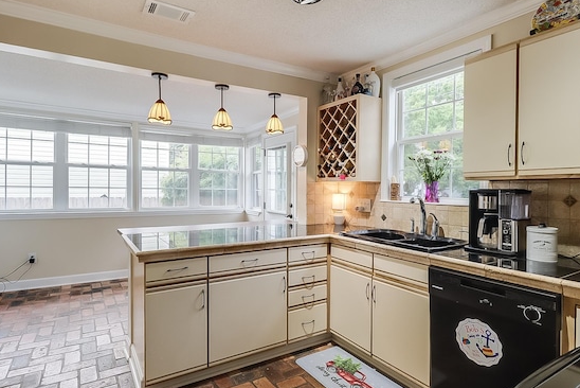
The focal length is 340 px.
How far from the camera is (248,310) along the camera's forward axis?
97.0 inches

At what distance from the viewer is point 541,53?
6.09ft

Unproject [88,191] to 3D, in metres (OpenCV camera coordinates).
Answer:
(-2.84, -0.03, 4.86)

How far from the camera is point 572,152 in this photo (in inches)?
68.7

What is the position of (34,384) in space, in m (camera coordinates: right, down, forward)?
(-1.71, 1.27, 2.27)

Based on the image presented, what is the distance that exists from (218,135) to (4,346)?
13.1ft

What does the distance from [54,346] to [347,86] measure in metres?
3.51

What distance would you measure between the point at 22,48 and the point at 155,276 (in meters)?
1.71

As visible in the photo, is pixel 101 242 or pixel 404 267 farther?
pixel 101 242

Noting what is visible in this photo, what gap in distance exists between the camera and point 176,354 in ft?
7.17

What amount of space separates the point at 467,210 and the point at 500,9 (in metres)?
1.33

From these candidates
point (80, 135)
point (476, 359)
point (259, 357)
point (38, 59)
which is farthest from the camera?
point (80, 135)

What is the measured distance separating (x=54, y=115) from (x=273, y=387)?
444 centimetres

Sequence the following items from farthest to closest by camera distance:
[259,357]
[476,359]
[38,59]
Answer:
[38,59] → [259,357] → [476,359]

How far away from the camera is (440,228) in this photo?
2641mm

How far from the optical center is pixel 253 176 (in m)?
6.05

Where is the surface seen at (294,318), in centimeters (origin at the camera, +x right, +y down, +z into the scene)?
(4, 98, 267)

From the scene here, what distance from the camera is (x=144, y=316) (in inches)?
82.2

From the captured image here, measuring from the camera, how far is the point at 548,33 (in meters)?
1.83

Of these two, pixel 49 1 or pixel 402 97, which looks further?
pixel 402 97

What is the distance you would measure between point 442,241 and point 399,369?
0.95 m

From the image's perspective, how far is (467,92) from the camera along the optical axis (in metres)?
2.23

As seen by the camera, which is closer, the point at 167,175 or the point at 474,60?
the point at 474,60
